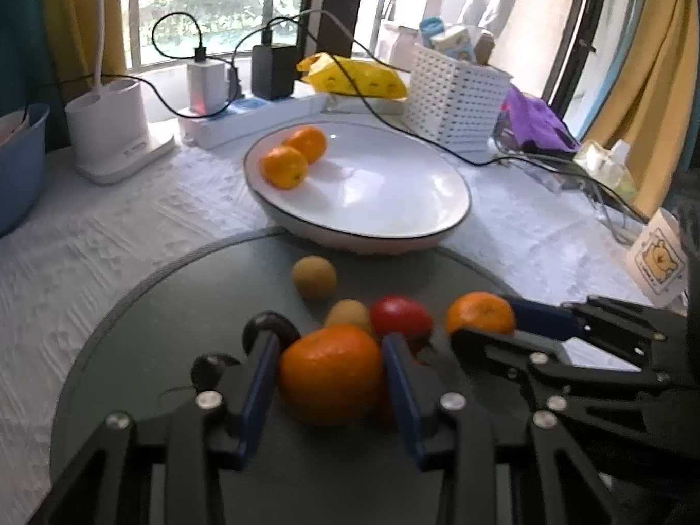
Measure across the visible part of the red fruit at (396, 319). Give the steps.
Actual span ~ 3.4 cm
Opposite edges: (370, 307), (430, 334)
Span in pixels = sqrt((430 - 370)**2 + (334 - 307)**2) = 66 px
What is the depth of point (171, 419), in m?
0.067
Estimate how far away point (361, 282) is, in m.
0.194
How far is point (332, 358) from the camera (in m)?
0.104
